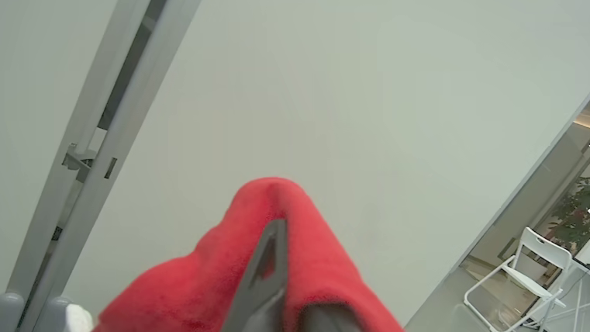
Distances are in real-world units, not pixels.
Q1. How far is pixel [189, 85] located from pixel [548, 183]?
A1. roughly 180.5 inches

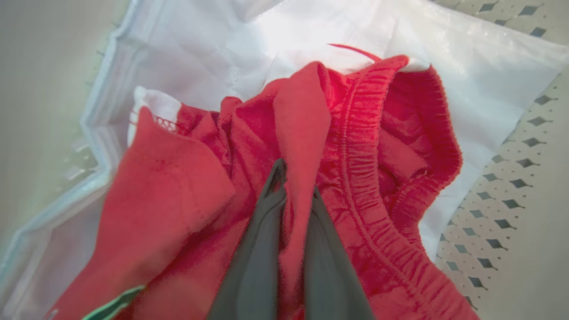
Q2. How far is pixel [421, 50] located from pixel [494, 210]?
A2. roughly 4.6 inches

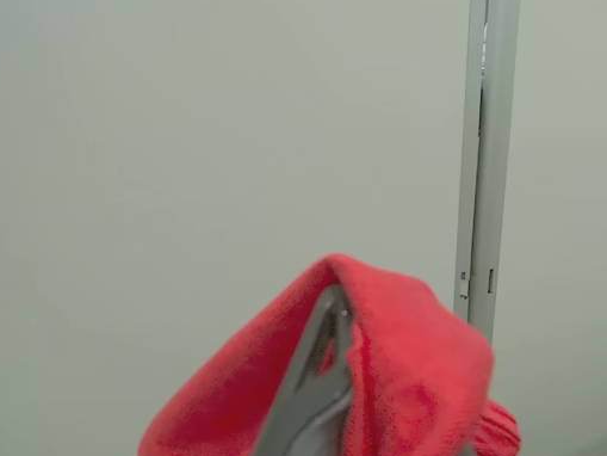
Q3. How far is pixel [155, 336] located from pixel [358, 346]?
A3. roughly 19.9 inches

